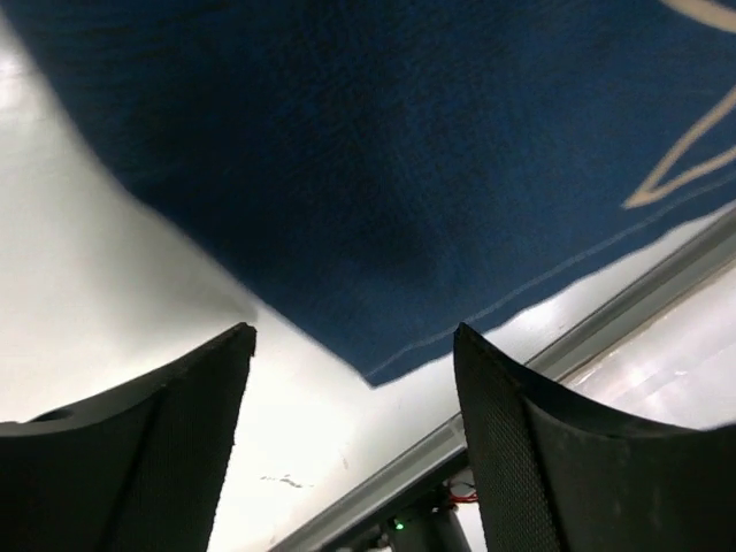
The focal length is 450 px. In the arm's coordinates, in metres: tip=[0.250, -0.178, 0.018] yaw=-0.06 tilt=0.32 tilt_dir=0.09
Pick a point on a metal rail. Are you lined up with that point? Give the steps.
Metal rail: at (599, 335)
Spot straight below the gripper: (341, 306)
Error right in the image: about 0.153 m
Error up in the image: about -0.090 m
Image right, in the arm's axes = (cos(yaw), sin(yaw)) = (cos(-0.06), sin(-0.06)) = (0.998, -0.060)
Image up, in the arm's axes = (-sin(yaw), cos(yaw)) = (0.060, 0.998)
Move = error right * image right + error up * image up = 0.153 * (0.998, -0.060) + (-0.090) * (0.060, 0.998) = (0.147, -0.099) m
New position = tip + move = (0.250, -0.178) + (0.147, -0.099) = (0.397, -0.277) m
Length of the move = sqrt(0.147^2 + (-0.099)^2) = 0.177 m
Lined up (within 0.02 m)? 0.177 >= 0.02, so no
